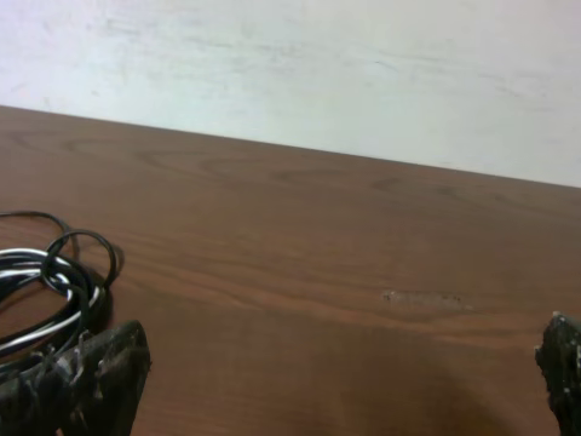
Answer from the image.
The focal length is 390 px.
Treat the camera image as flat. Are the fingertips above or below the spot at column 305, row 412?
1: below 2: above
2
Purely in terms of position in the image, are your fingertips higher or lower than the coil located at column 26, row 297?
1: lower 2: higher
1
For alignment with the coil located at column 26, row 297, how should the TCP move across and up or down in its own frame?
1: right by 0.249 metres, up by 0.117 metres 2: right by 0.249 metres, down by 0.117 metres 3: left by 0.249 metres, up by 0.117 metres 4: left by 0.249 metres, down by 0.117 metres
4
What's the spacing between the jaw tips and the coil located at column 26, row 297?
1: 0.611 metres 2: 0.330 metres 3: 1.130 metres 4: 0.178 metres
2
